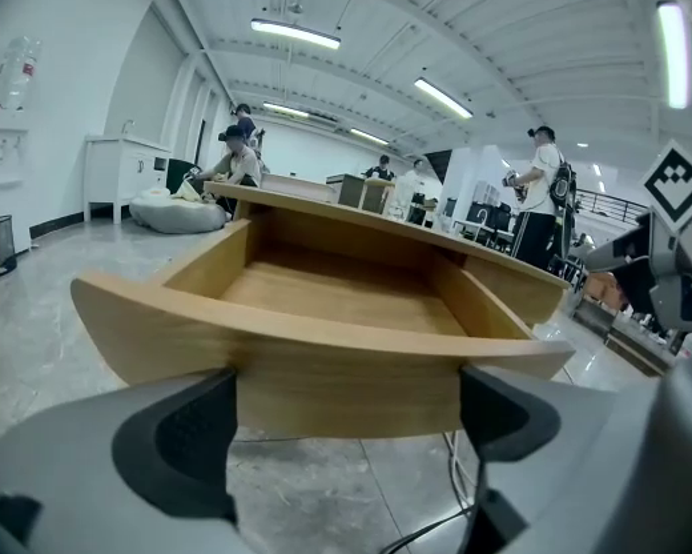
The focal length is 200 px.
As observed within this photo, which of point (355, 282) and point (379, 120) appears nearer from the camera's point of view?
point (355, 282)

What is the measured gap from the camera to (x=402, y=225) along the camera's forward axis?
25.0 cm

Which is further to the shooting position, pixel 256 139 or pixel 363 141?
pixel 363 141

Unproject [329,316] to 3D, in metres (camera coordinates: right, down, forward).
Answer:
(-0.019, 0.045, 0.225)

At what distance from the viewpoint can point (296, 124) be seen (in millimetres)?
4818

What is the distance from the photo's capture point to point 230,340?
105 mm

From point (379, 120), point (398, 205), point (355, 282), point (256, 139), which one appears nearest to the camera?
point (355, 282)

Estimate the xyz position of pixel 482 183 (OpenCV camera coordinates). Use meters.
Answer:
(3.887, -2.676, 4.729)

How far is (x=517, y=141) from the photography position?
2788 mm

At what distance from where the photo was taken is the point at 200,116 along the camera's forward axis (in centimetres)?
289.3

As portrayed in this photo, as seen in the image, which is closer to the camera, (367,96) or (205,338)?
(205,338)

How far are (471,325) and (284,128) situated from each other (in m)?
6.48

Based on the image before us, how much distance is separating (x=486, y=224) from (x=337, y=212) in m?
4.50

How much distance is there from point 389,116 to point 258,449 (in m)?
5.81

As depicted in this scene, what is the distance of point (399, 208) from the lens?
645mm

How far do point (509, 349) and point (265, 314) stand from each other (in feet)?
0.56

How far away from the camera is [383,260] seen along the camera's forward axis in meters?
0.40

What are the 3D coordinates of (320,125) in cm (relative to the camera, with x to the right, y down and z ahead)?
(-77.0, -433.5, 492.1)

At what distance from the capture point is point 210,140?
12.139ft

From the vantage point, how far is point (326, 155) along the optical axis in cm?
531.0

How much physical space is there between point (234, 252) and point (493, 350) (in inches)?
10.29

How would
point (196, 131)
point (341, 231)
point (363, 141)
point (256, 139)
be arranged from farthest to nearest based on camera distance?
point (363, 141) → point (196, 131) → point (256, 139) → point (341, 231)

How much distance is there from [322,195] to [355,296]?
26.8cm
